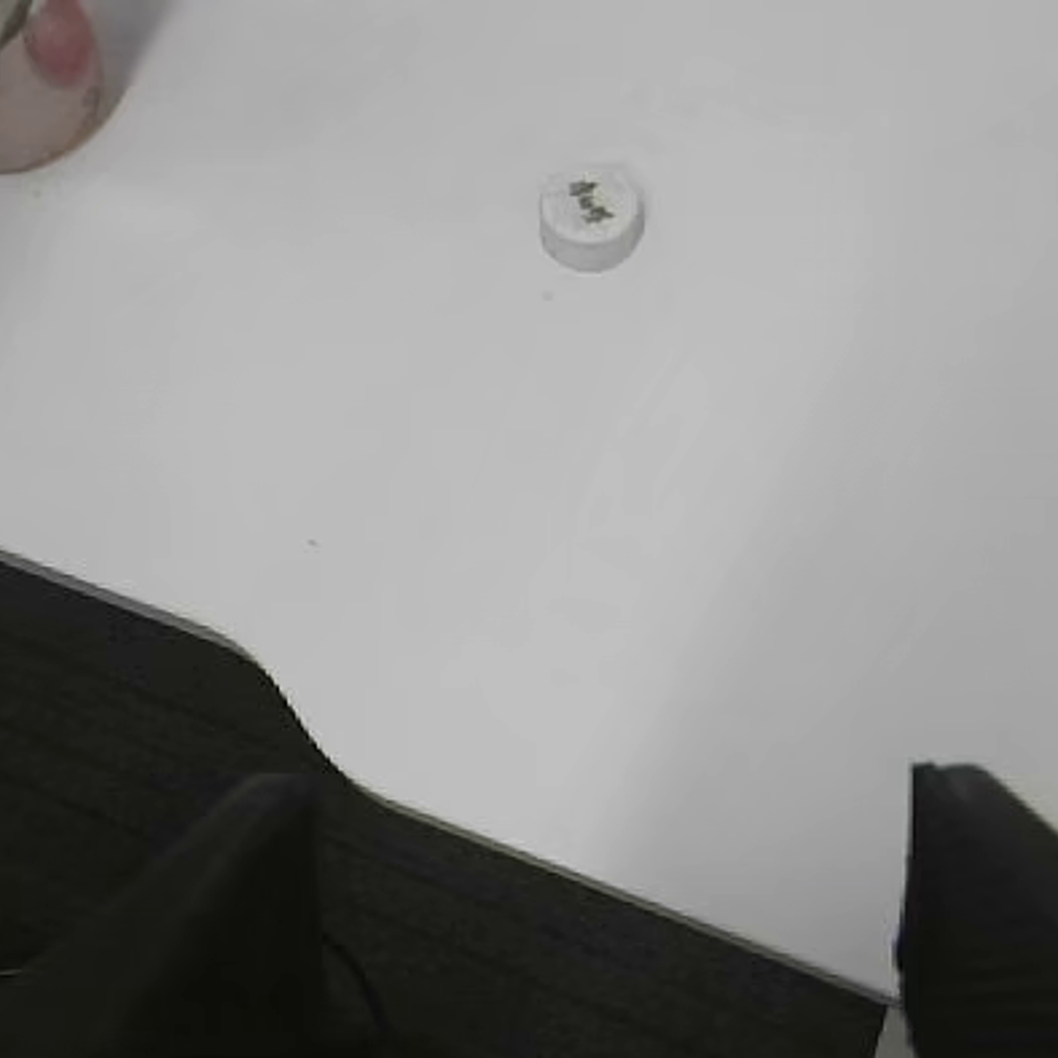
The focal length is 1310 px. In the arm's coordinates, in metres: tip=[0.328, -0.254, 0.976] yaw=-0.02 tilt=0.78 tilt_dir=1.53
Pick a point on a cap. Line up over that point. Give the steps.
Cap: pixel (592, 213)
Going straight down, the gripper lands at: (574, 1055)
Offset right in the image ≈ 0.002 m
Offset up in the image ≈ 0.212 m
Image right, in the arm's axes = (cos(yaw), sin(yaw)) = (cos(-0.02), sin(-0.02)) = (1.000, -0.020)
Image up, in the arm's axes = (-sin(yaw), cos(yaw)) = (0.020, 1.000)
Move = offset right × image right + offset up × image up = 0.002 × (1.000, -0.020) + 0.212 × (0.020, 1.000) = (0.006, 0.212) m
Goal = tip + move = (0.328, -0.254) + (0.006, 0.212) = (0.334, -0.042) m
Length of the move = √(0.006² + 0.212²) = 0.212 m
Lined up to begin with (within 0.02 m)? 0.212 ≥ 0.02, so no
